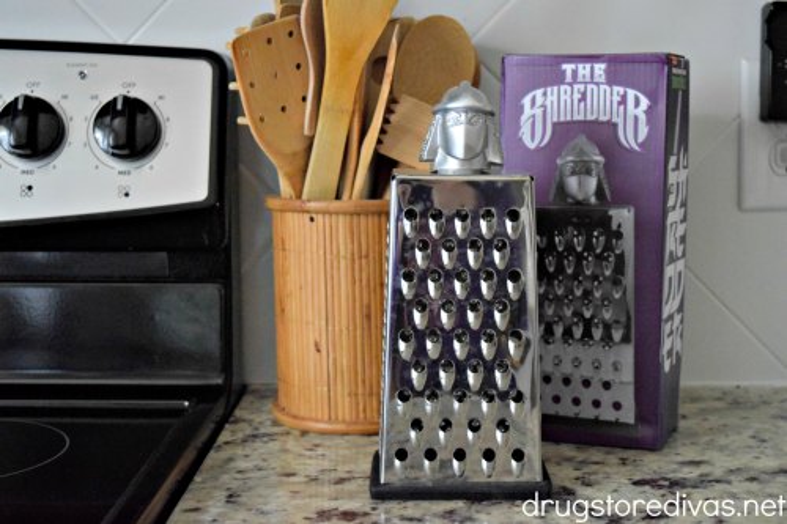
### the stove knob at (x=126, y=128) how wide
Report lengths in mm. A rough figure will do. Don't use digits.
forty-nine millimetres

### Am I right that the product packaging box at (x=605, y=236) is wider than 41 millimetres?
yes

### Do you know how wide the cheese grater at (x=461, y=323) is (mm)? A rough figure will do. Don't use digits.
ninety-three millimetres

### Find which of the grater base at (x=460, y=488) and the stove knob at (x=126, y=128) lies farther from the camera.
the stove knob

### Not the pixel distance, the real one: how far is the wooden spatula at (x=276, y=96) from the cheese grater at (x=461, y=323) (mm)? A rough figure will do. Don't use digits.
two hundred twenty-five millimetres

